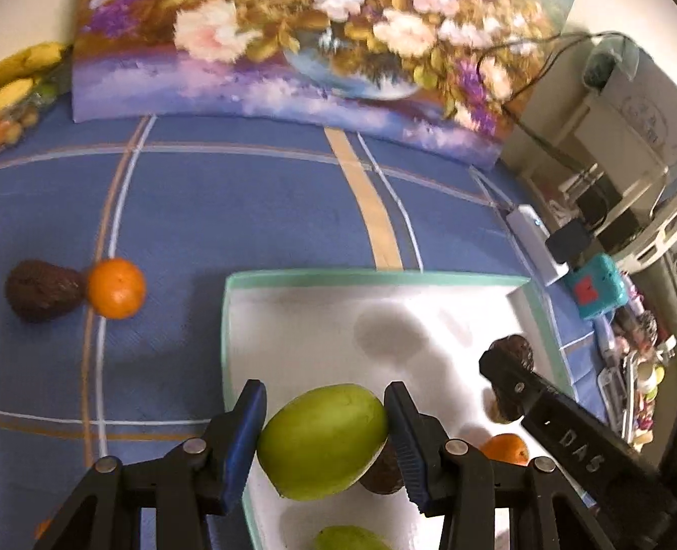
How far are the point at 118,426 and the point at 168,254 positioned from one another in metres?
0.110

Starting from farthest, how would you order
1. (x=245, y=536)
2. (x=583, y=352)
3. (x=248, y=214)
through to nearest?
(x=583, y=352), (x=248, y=214), (x=245, y=536)

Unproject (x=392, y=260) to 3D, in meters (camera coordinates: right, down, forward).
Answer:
(0.043, -0.012, 0.242)

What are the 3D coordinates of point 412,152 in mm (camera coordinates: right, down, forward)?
(97, -161, 373)

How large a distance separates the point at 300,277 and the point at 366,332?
60 millimetres

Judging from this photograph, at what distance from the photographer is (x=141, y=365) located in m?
0.137

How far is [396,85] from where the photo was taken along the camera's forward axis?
12.20 inches

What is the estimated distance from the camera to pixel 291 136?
0.962 feet

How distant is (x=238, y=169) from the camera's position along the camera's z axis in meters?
0.237

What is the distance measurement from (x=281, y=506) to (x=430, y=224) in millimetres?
264

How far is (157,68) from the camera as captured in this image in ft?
0.704

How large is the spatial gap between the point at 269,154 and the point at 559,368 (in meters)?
0.341

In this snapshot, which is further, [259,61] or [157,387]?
[259,61]

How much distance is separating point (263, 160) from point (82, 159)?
6.63 inches

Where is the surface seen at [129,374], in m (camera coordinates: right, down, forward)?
(-0.112, 0.051, 0.132)

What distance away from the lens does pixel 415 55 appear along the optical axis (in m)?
0.284

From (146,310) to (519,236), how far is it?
16.99 inches

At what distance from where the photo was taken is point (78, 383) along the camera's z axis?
0.115 m

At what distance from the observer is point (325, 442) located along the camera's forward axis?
9.1 centimetres

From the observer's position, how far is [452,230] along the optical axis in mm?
302

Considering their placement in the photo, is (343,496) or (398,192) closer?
(343,496)

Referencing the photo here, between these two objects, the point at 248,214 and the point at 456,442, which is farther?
the point at 248,214

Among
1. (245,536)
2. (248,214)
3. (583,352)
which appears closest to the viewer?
(245,536)
